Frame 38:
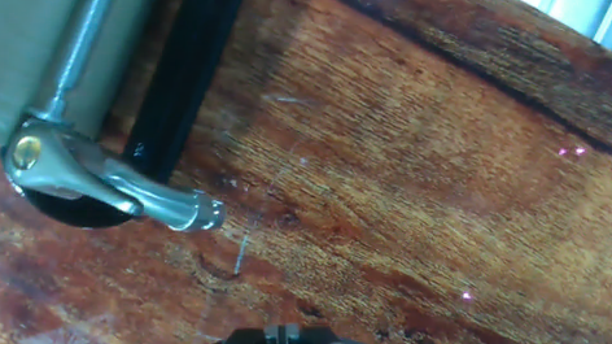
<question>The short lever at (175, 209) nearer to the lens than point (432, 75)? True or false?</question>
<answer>true</answer>
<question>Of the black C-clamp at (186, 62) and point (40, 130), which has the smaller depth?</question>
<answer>point (40, 130)</answer>
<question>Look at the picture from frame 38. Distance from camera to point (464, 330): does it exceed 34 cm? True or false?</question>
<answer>true</answer>
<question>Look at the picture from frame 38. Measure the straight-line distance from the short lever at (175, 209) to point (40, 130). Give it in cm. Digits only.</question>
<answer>6.9</answer>
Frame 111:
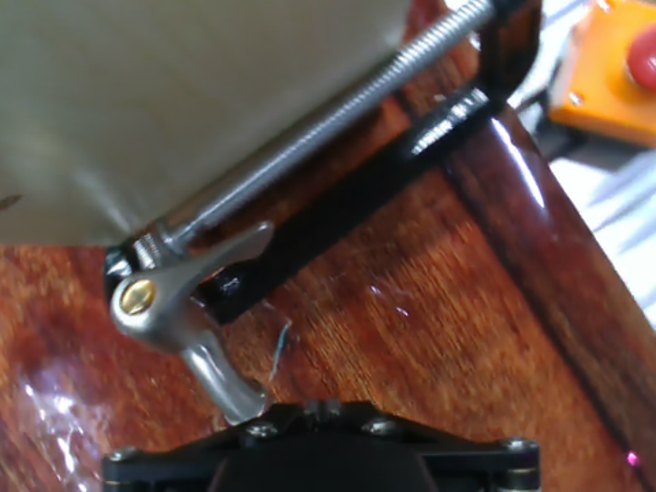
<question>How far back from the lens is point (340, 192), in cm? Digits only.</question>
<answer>38.8</answer>
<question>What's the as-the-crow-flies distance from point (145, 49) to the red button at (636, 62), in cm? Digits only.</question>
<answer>29.8</answer>
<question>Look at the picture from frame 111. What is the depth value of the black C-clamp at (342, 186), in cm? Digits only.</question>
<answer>38.8</answer>
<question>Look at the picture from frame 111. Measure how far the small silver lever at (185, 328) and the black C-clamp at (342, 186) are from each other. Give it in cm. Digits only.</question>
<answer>16.6</answer>
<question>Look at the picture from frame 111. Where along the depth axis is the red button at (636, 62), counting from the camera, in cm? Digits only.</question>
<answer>34.6</answer>
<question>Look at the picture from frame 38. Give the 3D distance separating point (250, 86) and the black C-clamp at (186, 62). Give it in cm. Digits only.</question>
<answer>5.5</answer>
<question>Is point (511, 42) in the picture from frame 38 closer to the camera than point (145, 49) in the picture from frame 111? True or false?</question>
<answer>false</answer>
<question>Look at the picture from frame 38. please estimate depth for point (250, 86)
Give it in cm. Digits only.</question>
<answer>43.2</answer>
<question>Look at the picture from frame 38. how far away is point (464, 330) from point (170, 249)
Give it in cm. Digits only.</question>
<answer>22.7</answer>
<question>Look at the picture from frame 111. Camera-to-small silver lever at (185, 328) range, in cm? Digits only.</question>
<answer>25.5</answer>
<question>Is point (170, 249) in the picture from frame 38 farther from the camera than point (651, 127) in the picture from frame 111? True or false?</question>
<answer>true</answer>
